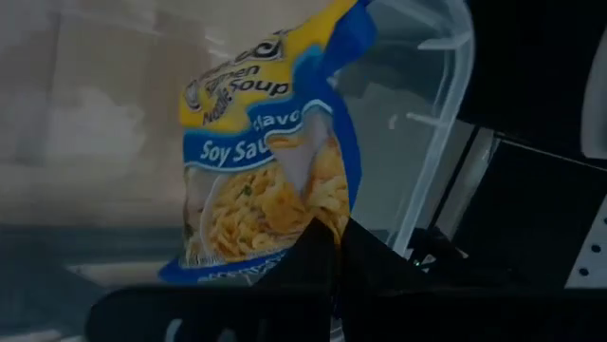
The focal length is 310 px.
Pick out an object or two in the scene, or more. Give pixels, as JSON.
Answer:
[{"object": "blue-and-yellow soy sauce packet", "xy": [270, 171]}]

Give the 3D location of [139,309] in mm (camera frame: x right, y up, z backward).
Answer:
(-19, -15, -34)

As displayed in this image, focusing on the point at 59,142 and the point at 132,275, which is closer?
the point at 59,142

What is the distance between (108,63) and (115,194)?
0.094 metres

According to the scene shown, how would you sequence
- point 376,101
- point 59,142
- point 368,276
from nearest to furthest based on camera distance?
point 368,276
point 59,142
point 376,101

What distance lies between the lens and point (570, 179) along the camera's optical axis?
1.837 metres

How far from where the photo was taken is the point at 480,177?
220.5 cm

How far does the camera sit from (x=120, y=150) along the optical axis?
0.220 m

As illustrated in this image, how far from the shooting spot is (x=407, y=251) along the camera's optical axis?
17.12 inches

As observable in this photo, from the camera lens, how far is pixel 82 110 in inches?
7.82

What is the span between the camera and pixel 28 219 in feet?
0.678

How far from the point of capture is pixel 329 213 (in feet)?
0.301

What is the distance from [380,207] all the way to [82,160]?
30.2cm

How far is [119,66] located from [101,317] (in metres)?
0.211

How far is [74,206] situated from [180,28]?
0.147m

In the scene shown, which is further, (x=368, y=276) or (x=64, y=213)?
(x=64, y=213)

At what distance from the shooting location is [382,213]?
1.250 feet

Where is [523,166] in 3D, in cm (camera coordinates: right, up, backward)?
(145.0, 4.7, -202.9)
